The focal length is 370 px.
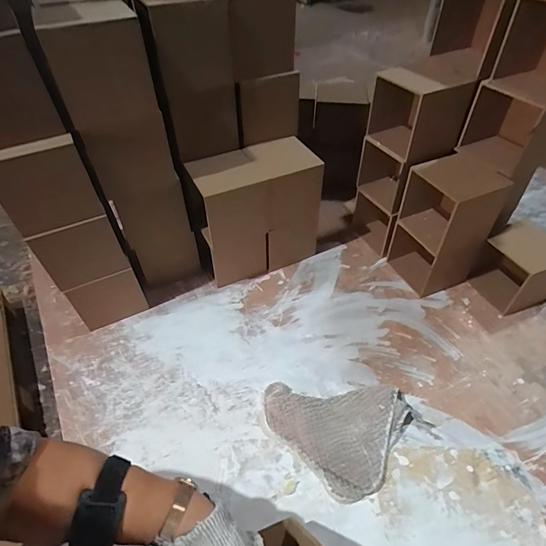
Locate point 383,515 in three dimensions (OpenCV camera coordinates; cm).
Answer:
(13.7, 30.0, 45.5)

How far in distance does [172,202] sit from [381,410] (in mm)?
455

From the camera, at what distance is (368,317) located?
668mm

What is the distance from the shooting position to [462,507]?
458mm

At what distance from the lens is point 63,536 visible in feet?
0.95

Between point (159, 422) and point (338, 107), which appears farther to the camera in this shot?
point (338, 107)

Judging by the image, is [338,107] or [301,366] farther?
[338,107]

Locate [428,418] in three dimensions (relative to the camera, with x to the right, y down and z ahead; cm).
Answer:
(22.8, 21.3, 53.9)

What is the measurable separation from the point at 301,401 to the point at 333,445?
68 mm

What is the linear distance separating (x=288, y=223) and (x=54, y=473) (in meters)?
0.50

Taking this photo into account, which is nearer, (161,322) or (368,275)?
(161,322)

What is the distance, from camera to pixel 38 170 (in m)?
0.45

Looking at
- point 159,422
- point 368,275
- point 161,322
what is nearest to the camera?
point 159,422

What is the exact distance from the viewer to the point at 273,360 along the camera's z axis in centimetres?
61.3

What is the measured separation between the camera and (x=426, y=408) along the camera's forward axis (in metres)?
0.55

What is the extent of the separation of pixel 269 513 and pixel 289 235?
0.45m

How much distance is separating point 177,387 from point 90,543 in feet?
0.93

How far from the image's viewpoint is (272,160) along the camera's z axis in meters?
0.64

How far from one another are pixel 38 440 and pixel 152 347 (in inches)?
12.55

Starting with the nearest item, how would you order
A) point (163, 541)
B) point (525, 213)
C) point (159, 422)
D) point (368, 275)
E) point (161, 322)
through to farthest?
point (163, 541) → point (159, 422) → point (161, 322) → point (368, 275) → point (525, 213)

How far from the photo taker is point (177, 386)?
1.906ft

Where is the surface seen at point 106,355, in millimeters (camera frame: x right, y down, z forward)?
(-284, 141, 627)

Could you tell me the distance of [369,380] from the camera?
0.58 metres
